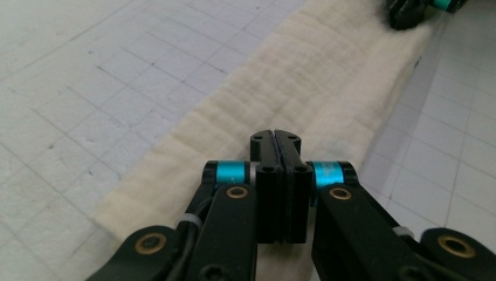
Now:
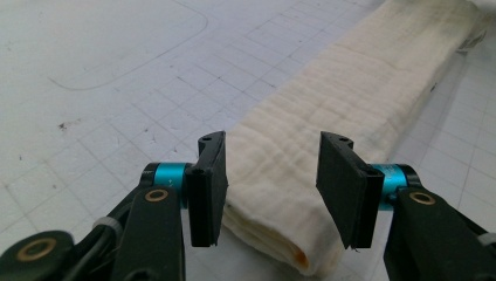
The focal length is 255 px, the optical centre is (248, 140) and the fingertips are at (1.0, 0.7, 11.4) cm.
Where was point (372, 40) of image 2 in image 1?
[348, 11]
